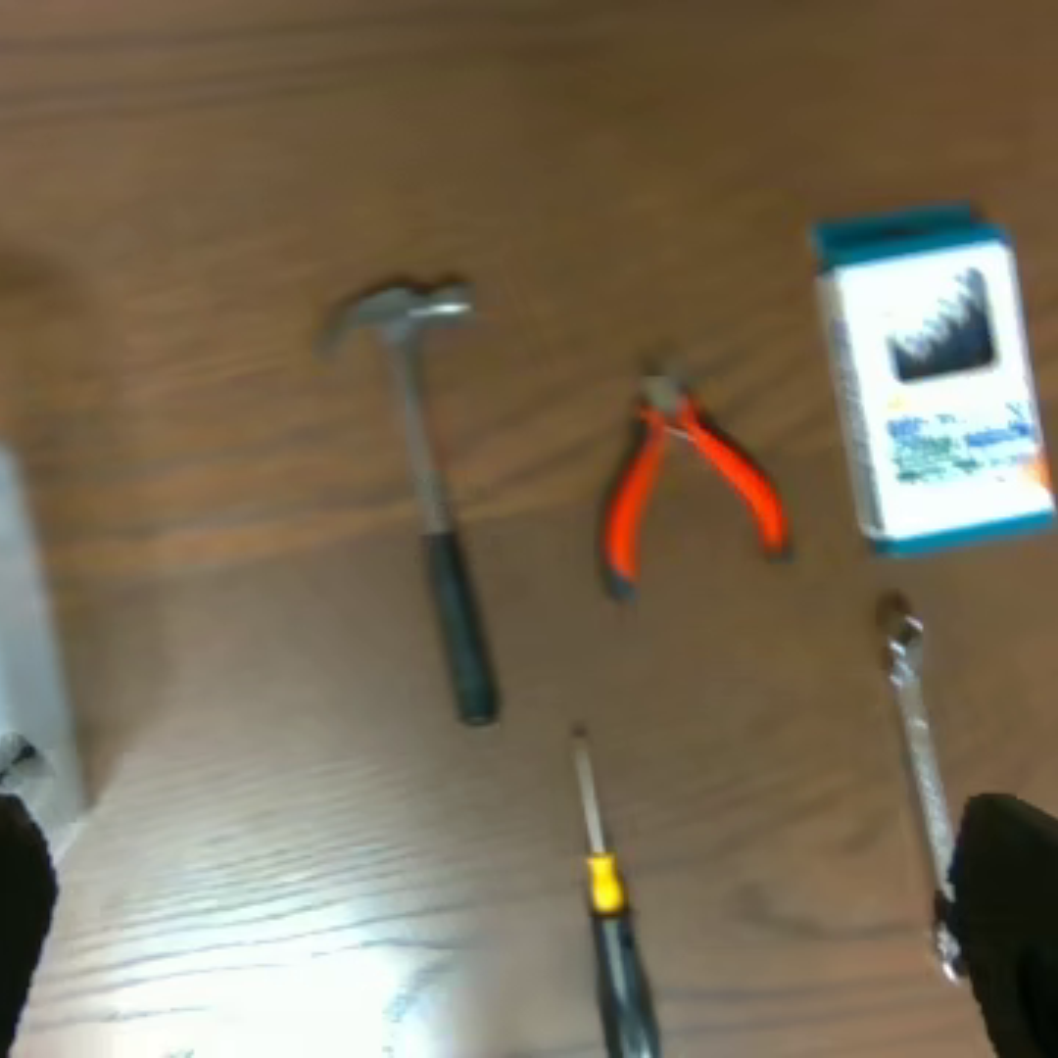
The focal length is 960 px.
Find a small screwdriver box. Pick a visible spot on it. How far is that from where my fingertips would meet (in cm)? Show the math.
Where the fingertips would meet: pixel (488, 874), depth ~ 9.5 cm
Small screwdriver box: pixel (921, 292), depth ~ 40.1 cm
Forward = object depth - fingertip depth = 40.1 - 9.5 = 30.6 cm
Right of the fingertips ~ 18.2 cm
Down from the fingertips ~ -13.3 cm
Straight-line distance = sqrt(forward**2 + right**2 + down**2) = sqrt(30.6**2 + 18.2**2 + (-13.3)**2) = 38.0 cm
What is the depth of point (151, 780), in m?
0.393
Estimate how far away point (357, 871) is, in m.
0.401
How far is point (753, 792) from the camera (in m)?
0.416
